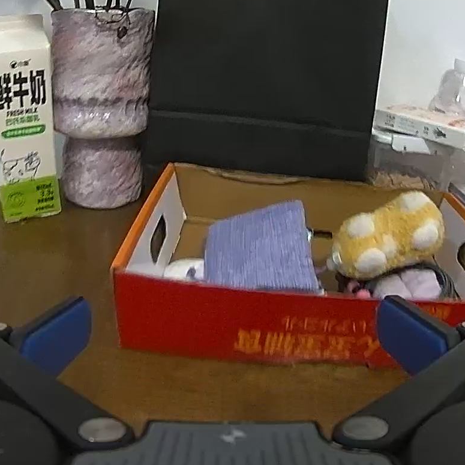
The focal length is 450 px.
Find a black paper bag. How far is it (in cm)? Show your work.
Pixel: (267, 60)
Endpoints: (152, 48), (380, 73)
Size in the image = sqrt((380 - 152)^2 + (73 - 48)^2) = 229 px
Physical size: about 25.3 cm
Depth = focal length * physical size / size in the image = 450 * 25.3 / 229 = 49.7 cm
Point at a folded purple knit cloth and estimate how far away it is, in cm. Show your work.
Pixel: (258, 252)
Endpoints: (204, 267), (309, 245)
Size in the image = sqrt((309 - 204)^2 + (267 - 245)^2) = 107 px
Physical size: about 9.2 cm
Depth = focal length * physical size / size in the image = 450 * 9.2 / 107 = 38.7 cm
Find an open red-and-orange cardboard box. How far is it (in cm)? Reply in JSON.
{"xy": [297, 327], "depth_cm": 29.5}
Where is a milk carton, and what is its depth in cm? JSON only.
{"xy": [21, 120], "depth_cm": 44.7}
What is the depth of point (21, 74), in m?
0.430
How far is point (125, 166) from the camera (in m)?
0.530
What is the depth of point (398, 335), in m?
0.119
